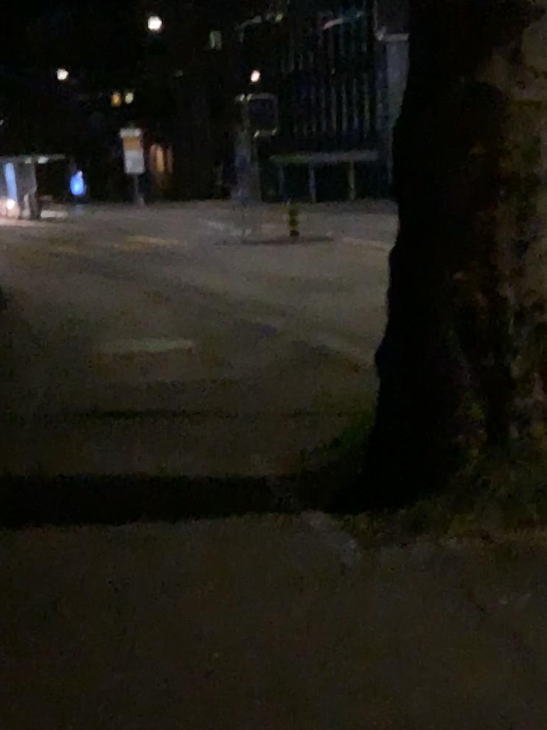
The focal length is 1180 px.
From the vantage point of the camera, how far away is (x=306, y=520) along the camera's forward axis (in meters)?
4.81

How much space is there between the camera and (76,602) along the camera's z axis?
4016mm

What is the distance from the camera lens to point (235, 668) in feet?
11.4

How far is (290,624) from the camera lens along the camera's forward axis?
379cm

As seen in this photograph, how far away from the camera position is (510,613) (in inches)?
149

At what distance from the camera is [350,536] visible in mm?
4567
